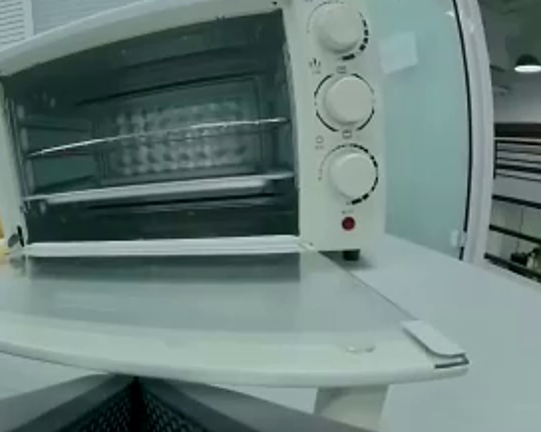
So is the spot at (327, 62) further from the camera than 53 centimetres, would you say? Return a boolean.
false

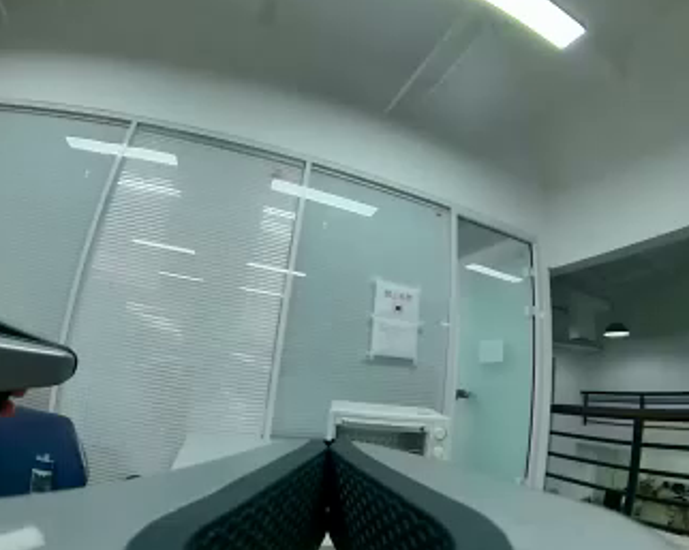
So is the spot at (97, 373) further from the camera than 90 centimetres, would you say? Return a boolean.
true

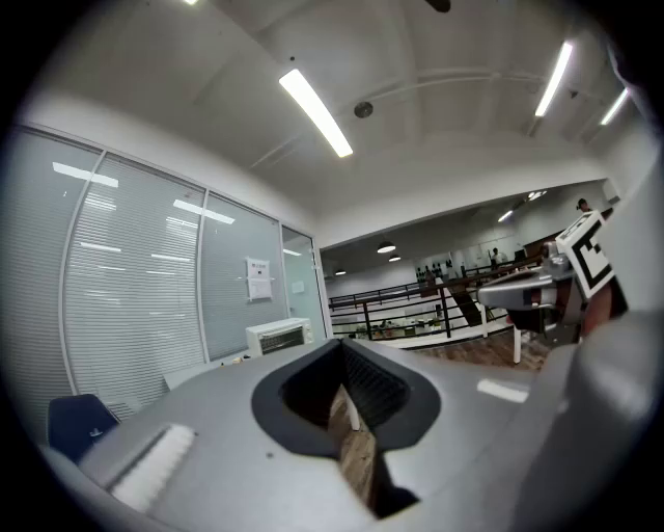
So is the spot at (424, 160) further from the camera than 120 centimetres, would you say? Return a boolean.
true

